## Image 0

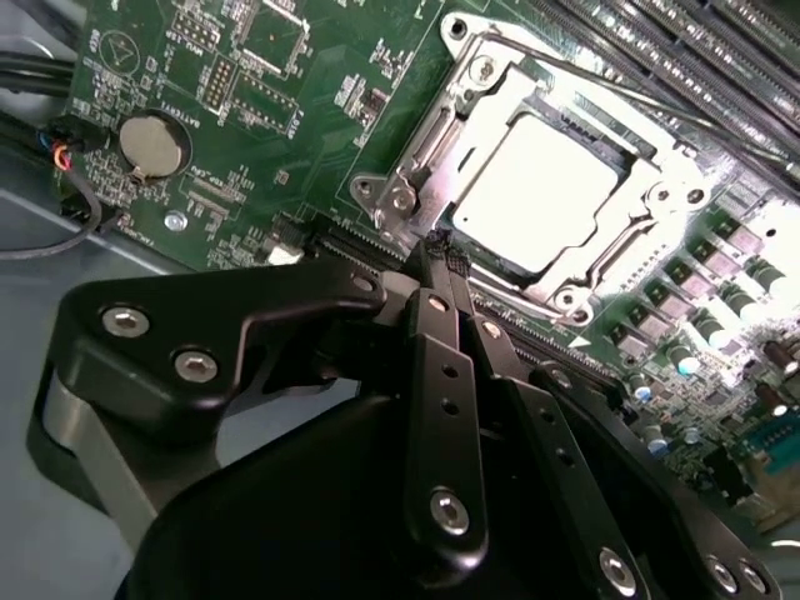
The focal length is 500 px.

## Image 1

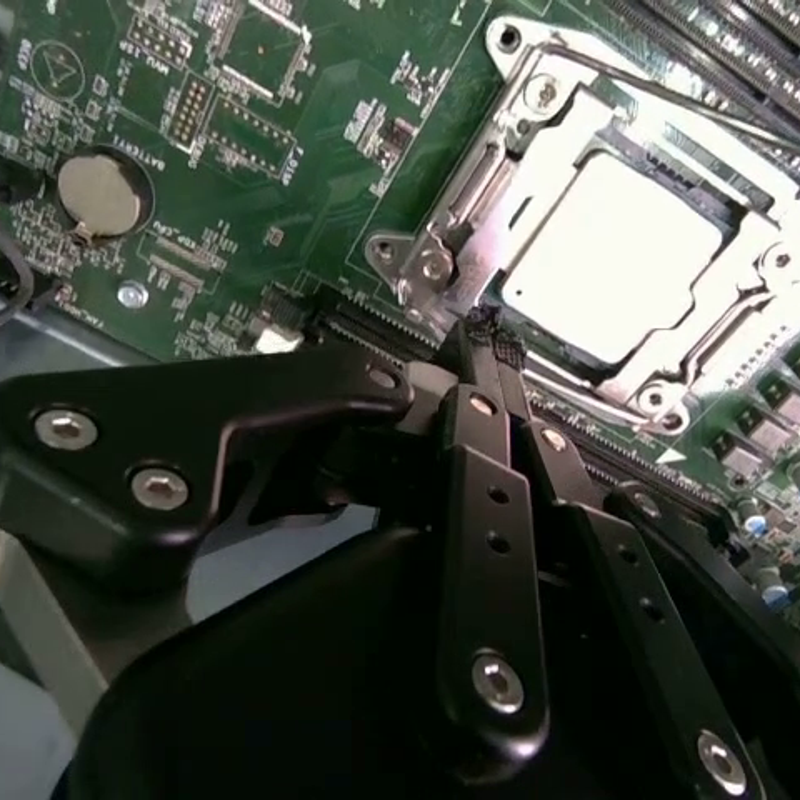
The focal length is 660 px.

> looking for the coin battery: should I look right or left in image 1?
left
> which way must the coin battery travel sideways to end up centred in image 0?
right
